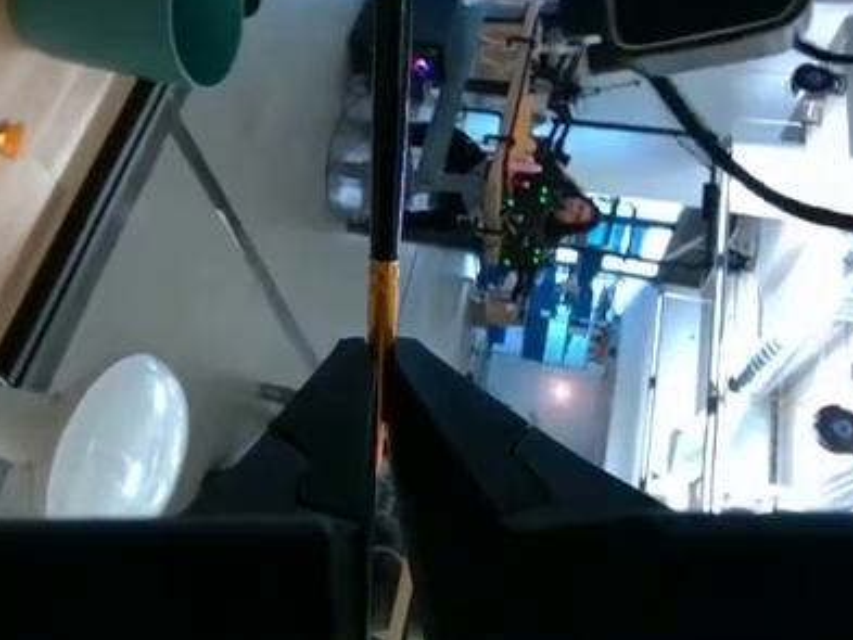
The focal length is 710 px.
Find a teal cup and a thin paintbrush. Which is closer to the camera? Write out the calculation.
Teal cup: at (129, 9), depth ≈ 38.2 cm
Thin paintbrush: at (5, 133), depth ≈ 43.4 cm
Compare the depths: 38.2 < 43.4
Closer to the camera: teal cup
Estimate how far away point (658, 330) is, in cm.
435.2
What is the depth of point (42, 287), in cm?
47.7
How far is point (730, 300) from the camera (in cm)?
428.4
